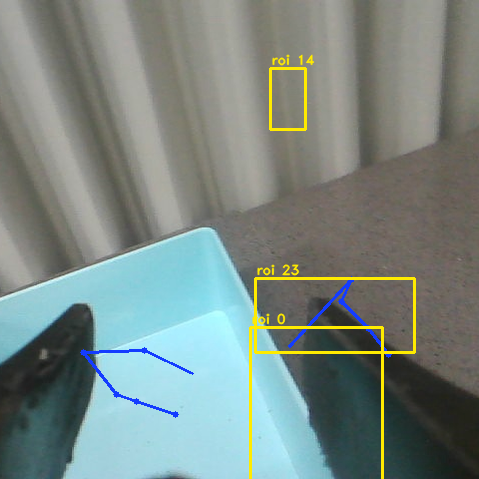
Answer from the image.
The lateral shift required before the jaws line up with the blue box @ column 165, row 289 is 24 mm left.
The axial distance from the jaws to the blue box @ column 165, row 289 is 332 mm.
